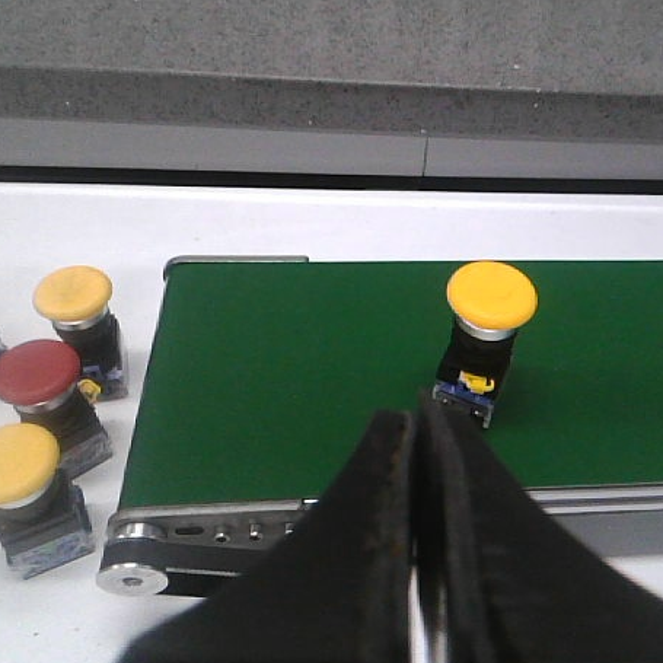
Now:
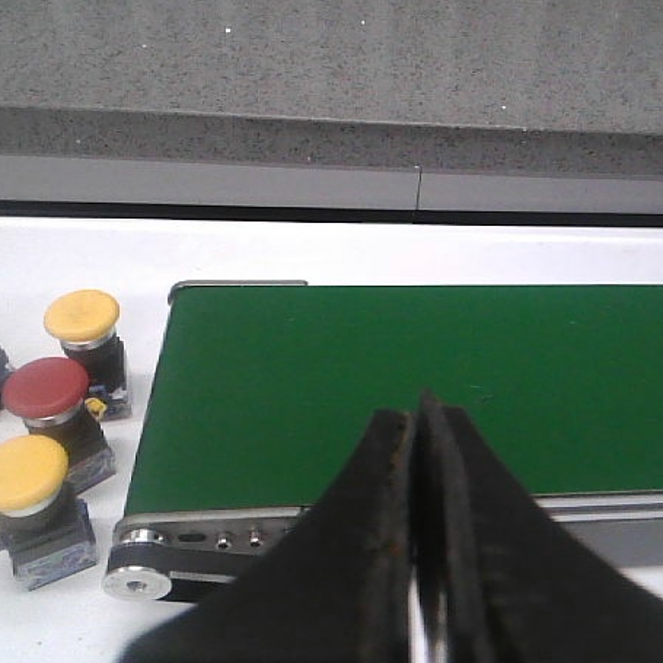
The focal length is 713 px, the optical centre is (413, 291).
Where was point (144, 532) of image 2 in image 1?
[140, 526]
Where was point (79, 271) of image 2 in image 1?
[72, 241]
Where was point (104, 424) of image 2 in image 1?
[98, 406]
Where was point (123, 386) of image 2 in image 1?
[118, 366]
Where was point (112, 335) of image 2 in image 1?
[106, 314]
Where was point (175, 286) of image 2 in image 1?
[170, 261]
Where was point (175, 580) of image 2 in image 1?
[172, 575]
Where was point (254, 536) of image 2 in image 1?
[253, 530]
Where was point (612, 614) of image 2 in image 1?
on the gripper
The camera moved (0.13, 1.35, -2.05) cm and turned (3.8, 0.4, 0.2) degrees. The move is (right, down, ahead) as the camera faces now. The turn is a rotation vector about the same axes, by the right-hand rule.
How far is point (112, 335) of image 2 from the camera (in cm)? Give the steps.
In image 1: (106, 314)
Lens distortion: small
Without the rotation = (106, 314) rotated by (-3.8, -0.4, -0.2) degrees = (99, 363)
Parallax in y = 363 - 335 = 28 px
Pixels from centre = 363 - 291 = 72 px
Depth = (focal length * move down - pixels from centre * move ahead) / parallax = (713 * 1.35 - 72 * (-2.05)) / 28 = (962.55 - (-147.6)) / 28 = 1110.15 / 28 = 39.6 cm
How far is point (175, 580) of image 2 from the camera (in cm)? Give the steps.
In image 1: (172, 575)
Lens distortion: small
Without the rotation = (172, 575) rotated by (-3.8, -0.4, -0.2) degrees = (160, 633)
Parallax in y = 633 - 580 = 53 px
Pixels from centre = 633 - 291 = 342 px
Depth = (focal length * move down - pixels from centre * move ahead) / parallax = (713 * 1.35 - 342 * (-2.05)) / 53 = (962.55 - (-701.1)) / 53 = 1663.65 / 53 = 31.4 cm
